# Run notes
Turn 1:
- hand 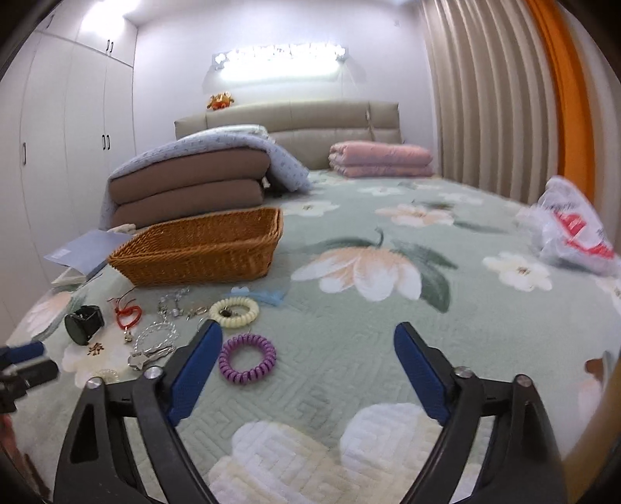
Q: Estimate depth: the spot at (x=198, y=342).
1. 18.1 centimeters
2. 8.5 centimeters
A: 2
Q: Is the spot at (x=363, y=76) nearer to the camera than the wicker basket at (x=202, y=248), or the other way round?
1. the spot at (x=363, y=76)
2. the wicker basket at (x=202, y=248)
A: 2
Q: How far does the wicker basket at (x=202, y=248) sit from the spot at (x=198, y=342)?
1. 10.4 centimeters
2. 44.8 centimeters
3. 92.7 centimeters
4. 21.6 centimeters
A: 4
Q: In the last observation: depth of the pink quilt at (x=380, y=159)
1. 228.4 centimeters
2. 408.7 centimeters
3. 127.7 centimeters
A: 3
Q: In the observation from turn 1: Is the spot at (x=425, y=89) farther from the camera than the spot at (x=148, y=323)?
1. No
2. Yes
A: 2
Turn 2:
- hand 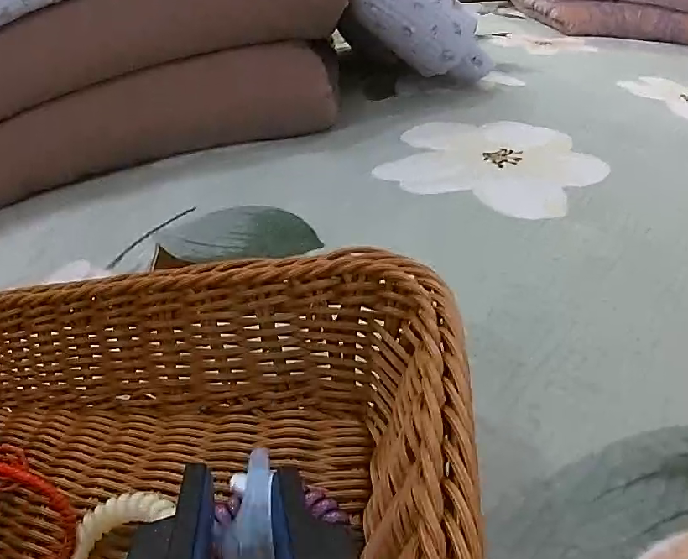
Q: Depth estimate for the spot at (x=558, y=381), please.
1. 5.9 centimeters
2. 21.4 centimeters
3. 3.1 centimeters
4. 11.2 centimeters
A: 2
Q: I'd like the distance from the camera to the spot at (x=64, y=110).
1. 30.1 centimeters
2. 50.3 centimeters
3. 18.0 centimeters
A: 2
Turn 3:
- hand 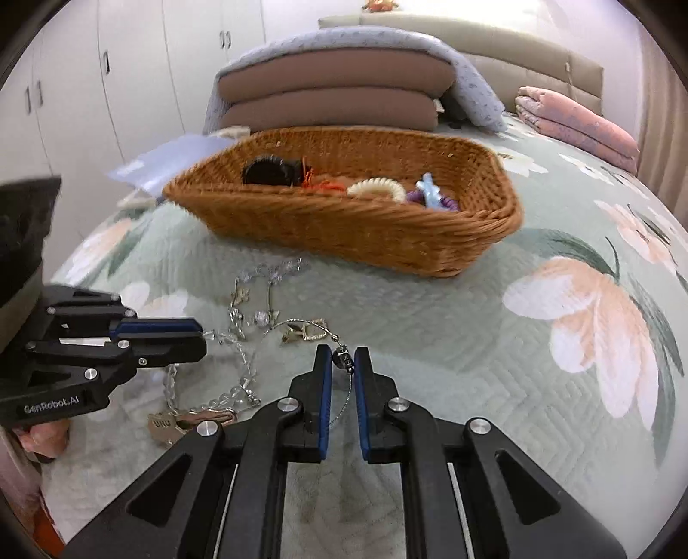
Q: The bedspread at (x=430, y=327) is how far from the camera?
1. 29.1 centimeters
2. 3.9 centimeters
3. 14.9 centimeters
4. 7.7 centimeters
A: 3
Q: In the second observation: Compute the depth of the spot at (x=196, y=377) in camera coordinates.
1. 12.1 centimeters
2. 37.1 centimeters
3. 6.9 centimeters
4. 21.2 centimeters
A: 4
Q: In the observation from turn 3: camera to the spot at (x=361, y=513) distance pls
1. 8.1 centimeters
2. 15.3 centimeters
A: 1
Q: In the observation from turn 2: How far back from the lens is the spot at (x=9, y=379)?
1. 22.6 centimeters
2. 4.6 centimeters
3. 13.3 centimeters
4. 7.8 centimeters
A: 1
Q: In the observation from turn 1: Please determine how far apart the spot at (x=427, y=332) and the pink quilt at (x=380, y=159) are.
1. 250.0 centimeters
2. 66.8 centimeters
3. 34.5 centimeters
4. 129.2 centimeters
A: 4
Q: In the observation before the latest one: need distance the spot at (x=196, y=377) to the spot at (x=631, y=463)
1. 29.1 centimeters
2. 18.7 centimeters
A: 2
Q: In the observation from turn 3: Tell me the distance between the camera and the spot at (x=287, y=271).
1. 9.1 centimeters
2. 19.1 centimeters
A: 2
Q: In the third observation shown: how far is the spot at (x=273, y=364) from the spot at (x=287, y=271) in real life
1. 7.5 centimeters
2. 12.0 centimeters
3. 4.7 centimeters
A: 1
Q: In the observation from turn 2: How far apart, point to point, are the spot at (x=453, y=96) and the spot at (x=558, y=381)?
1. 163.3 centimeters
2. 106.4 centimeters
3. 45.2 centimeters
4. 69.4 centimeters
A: 3
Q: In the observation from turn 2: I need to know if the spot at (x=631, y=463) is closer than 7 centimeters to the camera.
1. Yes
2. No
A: 2
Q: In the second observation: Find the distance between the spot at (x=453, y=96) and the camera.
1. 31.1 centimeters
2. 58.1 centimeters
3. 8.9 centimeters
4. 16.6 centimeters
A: 2
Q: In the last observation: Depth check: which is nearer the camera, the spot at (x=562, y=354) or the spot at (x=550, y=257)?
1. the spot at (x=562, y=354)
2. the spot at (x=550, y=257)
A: 1
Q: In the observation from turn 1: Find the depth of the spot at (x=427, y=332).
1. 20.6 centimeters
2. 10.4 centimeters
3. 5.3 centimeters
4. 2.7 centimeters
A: 1
